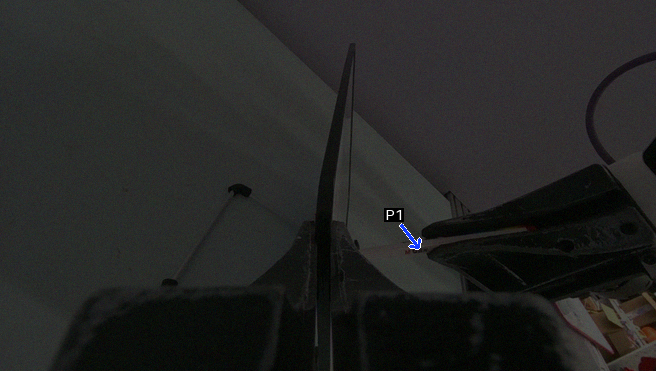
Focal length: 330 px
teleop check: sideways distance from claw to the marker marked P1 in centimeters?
It comes to 5.8 centimetres right.
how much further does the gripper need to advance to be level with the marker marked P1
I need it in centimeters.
2.7 centimetres forward.
